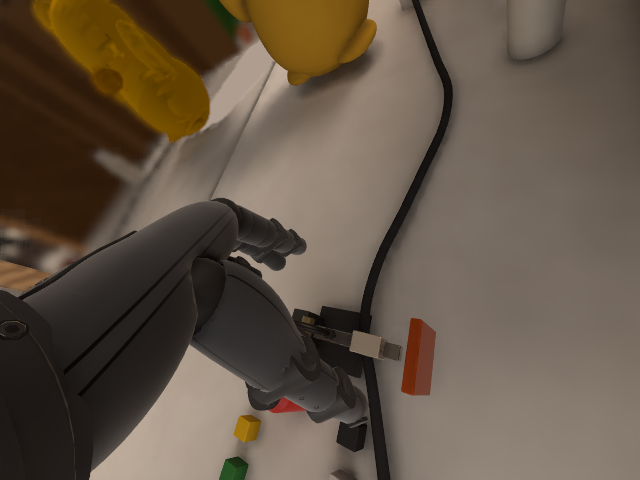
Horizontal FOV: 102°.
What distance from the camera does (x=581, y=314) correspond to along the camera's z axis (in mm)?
285

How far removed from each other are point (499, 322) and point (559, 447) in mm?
121

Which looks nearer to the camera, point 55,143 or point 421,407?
point 421,407

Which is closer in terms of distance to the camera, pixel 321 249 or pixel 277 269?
pixel 277 269

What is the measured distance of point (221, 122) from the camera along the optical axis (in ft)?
3.13

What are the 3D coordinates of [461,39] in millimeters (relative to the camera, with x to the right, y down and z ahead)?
(315, -446, 579)

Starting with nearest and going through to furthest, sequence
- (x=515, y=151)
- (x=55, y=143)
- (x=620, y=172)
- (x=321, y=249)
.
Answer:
(x=620, y=172) < (x=515, y=151) < (x=321, y=249) < (x=55, y=143)

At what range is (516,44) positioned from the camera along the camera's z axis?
453 mm

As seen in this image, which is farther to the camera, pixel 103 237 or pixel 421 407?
pixel 103 237

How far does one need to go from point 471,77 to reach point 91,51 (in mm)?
902

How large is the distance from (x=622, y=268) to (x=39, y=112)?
1055mm

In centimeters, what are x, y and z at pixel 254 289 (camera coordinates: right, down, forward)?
(-2.2, 1.7, 8.8)

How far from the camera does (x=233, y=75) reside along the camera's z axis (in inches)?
39.17

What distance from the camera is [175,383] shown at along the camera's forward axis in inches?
23.15

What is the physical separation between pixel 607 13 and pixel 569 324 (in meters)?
0.52

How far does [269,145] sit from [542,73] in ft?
2.22

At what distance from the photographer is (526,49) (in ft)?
1.47

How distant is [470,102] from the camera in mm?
491

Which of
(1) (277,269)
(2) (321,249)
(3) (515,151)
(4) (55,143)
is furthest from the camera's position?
(4) (55,143)

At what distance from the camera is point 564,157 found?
36.3 centimetres

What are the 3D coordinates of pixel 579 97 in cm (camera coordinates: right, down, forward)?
(38.6, -21.2, 38.8)

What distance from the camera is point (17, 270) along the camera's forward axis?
1.788 ft

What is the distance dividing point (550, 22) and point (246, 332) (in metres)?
0.63
